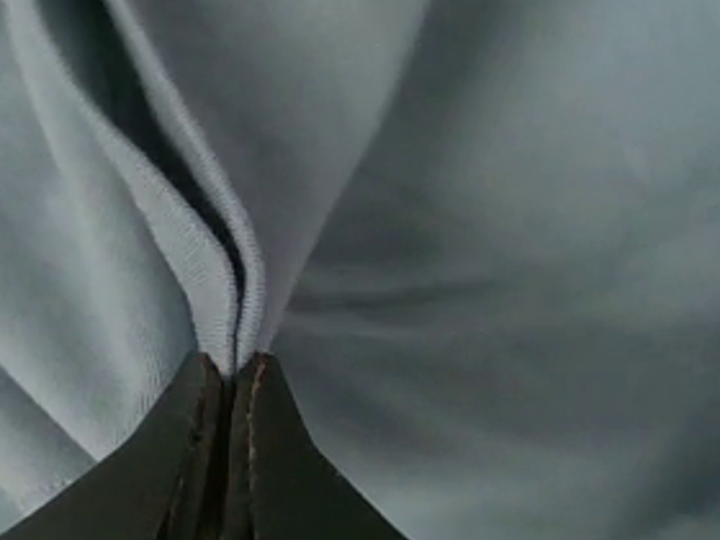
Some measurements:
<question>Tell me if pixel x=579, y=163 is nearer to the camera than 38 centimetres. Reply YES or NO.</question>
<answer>YES</answer>
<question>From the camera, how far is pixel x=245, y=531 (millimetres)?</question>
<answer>Depth: 83 millimetres.</answer>
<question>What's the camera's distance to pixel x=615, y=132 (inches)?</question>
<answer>8.6 inches, roughly.</answer>
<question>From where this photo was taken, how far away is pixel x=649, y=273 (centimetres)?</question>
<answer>22.7 centimetres or so.</answer>
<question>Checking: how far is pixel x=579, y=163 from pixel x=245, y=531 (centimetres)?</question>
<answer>About 15.7 centimetres.</answer>
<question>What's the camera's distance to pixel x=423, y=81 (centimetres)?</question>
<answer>Maybe 22.6 centimetres.</answer>
